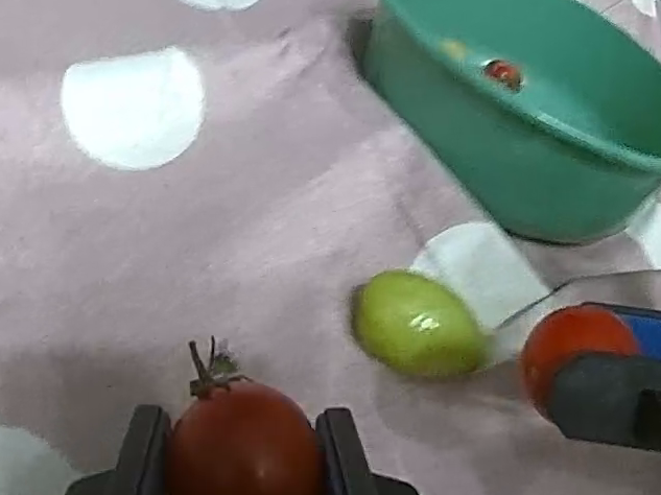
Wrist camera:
I'm curious how wide the yellow-green fruit at <414, 325> is. Report lengths in inches.
1.4

How far does the camera sit from the yellow-green fruit at <414, 325>? Report lengths in inches.
8.6

